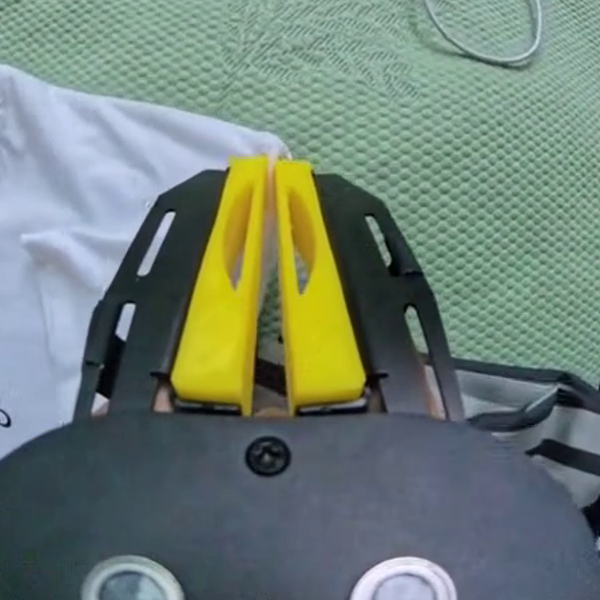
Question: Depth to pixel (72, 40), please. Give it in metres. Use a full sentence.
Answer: The estimated depth of pixel (72, 40) from the camera is 0.153 meters.

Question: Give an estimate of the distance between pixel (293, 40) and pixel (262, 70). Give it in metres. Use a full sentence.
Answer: The 3D distance between pixel (293, 40) and pixel (262, 70) comes to 0.026 meters.

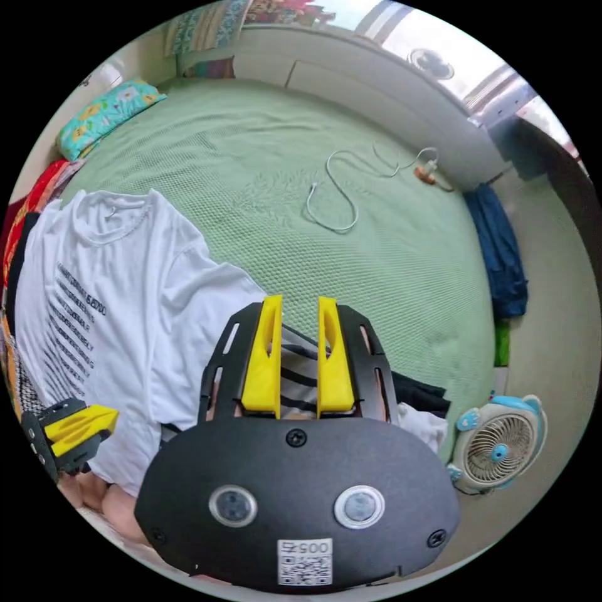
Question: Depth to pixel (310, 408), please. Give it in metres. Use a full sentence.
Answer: The estimated depth of pixel (310, 408) from the camera is 0.176 meters.

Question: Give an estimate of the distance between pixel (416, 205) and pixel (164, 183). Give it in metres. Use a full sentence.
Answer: The 3D distance between pixel (416, 205) and pixel (164, 183) comes to 0.600 meters.

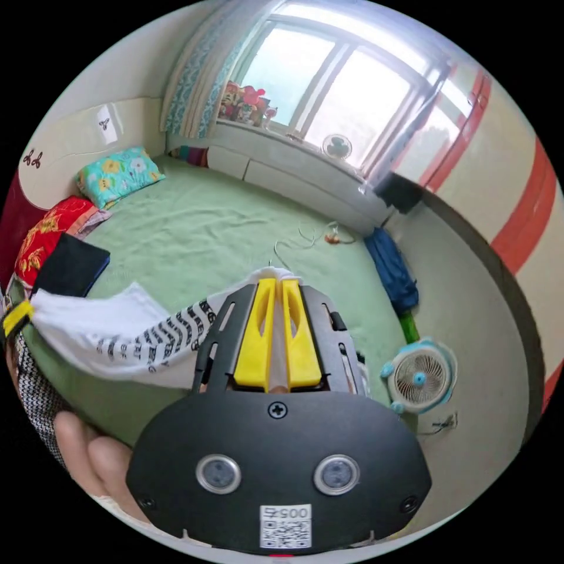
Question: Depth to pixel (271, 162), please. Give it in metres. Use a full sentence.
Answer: The estimated depth of pixel (271, 162) from the camera is 0.996 meters.

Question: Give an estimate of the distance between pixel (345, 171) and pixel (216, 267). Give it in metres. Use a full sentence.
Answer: The 3D distance between pixel (345, 171) and pixel (216, 267) comes to 1.111 meters.

